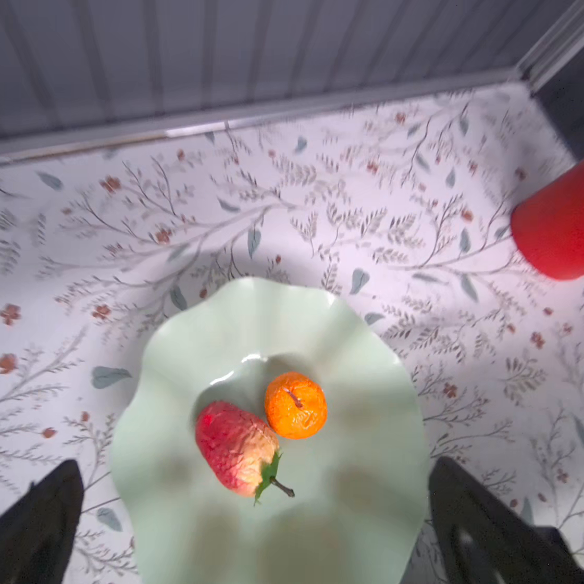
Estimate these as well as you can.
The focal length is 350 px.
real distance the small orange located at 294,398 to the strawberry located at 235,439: 0.054 metres
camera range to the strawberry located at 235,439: 0.257 metres
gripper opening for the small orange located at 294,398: 0.049 metres
